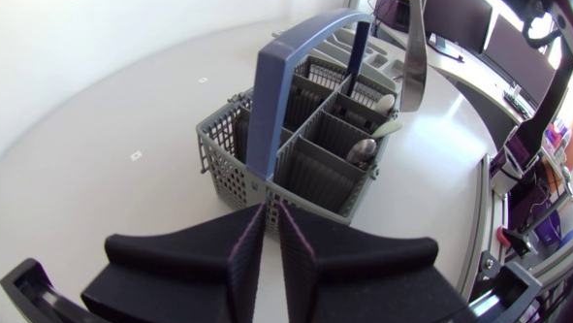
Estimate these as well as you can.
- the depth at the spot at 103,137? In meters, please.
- about 0.303 meters
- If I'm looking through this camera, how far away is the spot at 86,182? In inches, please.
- about 9.5 inches
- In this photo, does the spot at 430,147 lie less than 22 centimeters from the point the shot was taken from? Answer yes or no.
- no
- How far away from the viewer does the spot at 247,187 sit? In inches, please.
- about 7.2 inches
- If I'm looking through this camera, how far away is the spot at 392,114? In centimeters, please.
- about 23.1 centimeters
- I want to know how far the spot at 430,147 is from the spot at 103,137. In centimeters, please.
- about 64.8 centimeters
